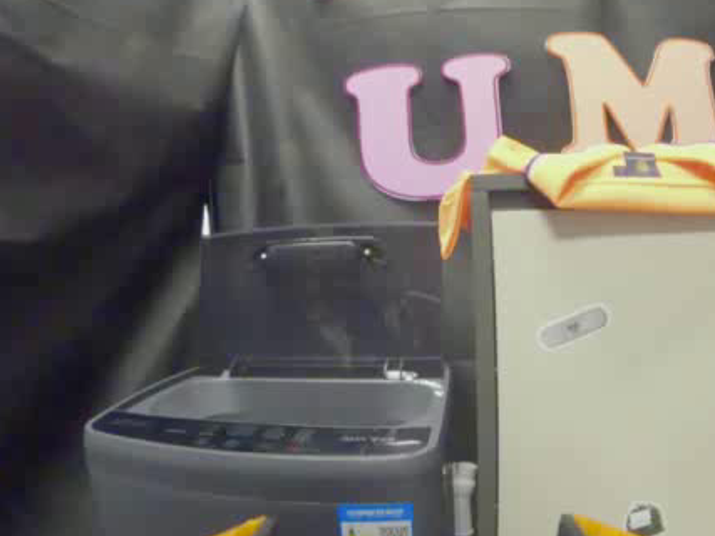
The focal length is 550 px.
Query: what depth is the point at (483, 367) at
In centimeters, please.
Result: Somewhere near 40.8 centimetres.
Query: Which is nearer to us in this shot, the point at (325, 337) or the cream cabinet @ (672, 419)?
Result: That would be the cream cabinet @ (672, 419).
Query: How far is the washing machine @ (270, 471) from me, looking through this camera? In centimeters, please.
Result: Depth: 42.2 centimetres.
Query: Which lies at the greater depth: the point at (180, 469) or the point at (166, 330)?
Result: It would be the point at (166, 330).
